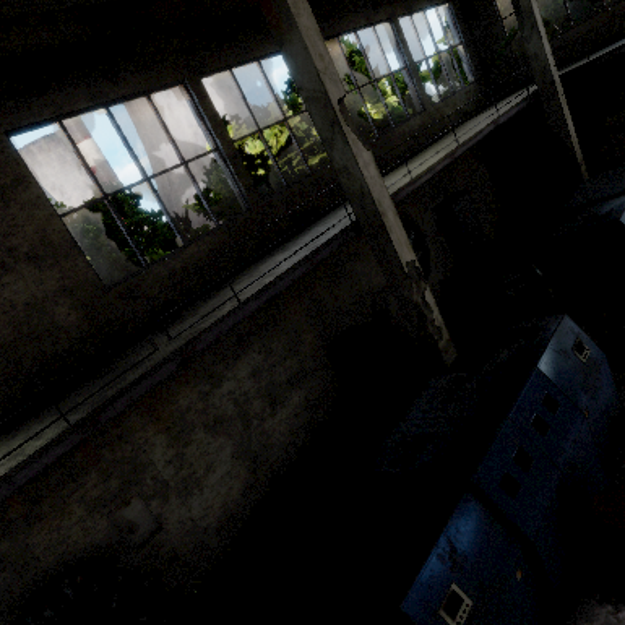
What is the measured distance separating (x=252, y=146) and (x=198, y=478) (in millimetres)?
14593

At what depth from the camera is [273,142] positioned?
20.4 m

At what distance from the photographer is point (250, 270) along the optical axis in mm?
9921

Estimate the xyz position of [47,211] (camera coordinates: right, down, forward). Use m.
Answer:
(-4.02, -1.47, 7.96)

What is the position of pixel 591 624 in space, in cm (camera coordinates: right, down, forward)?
(281, 316, 499)

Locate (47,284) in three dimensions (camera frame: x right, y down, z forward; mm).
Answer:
(-3968, -375, 7716)

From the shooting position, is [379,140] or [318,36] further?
[379,140]

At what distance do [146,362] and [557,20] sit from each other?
75.0 feet

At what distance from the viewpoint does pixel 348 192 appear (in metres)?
8.93

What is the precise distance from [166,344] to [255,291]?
143 cm

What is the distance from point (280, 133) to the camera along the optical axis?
813 inches

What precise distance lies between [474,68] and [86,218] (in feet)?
57.7

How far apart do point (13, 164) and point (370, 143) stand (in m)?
8.98

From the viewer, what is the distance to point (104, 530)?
749 cm

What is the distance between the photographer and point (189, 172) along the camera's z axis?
33.0ft

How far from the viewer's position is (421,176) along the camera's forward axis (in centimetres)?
1105

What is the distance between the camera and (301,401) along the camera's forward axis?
10837mm

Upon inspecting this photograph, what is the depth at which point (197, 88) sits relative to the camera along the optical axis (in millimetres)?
10479

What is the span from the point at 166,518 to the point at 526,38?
15.5 metres
